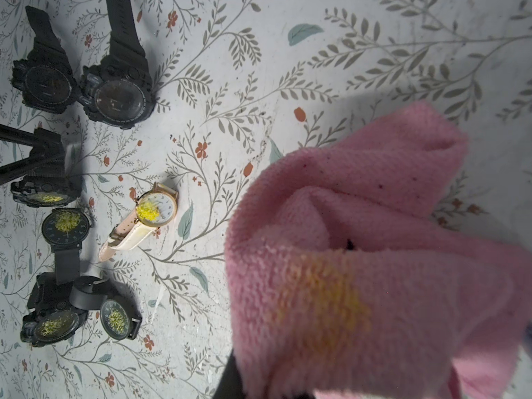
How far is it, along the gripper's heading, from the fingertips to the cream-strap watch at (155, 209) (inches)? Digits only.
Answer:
4.3
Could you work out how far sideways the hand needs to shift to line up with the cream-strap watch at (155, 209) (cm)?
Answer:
left by 9.3
